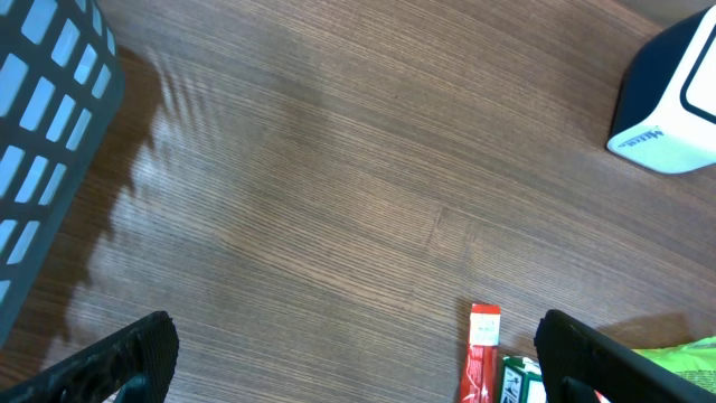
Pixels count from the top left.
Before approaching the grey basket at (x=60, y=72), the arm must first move 15.7 centimeters to the left and 5.0 centimeters up.
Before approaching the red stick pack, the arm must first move 10.2 centimeters to the right and 17.8 centimeters down.
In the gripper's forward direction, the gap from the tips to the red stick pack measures 14.0 centimeters.
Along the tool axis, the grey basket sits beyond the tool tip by 12.9 centimeters.
